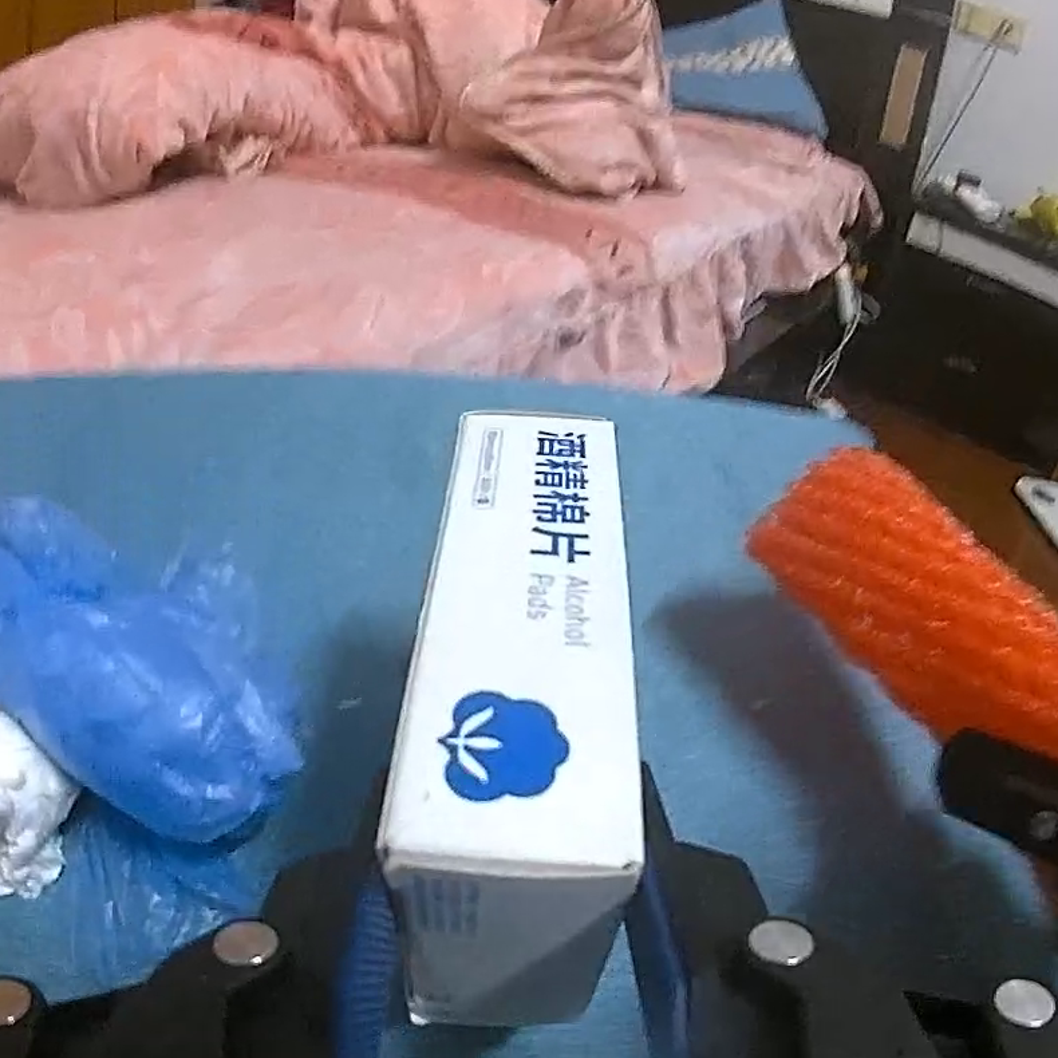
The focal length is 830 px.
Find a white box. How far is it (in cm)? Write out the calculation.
Location: (528, 693)
Edge pixels: (398, 719), (636, 719)
Apparent span = 636 - 398 = 238 px
Physical span ≈ 3.0 cm
Distance from the camera = focal length · physical span / apparent span = 830 · 3.0 / 238 = 10.5 cm
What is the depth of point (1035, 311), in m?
1.348
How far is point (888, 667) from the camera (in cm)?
17.1
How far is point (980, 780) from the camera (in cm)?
14.0
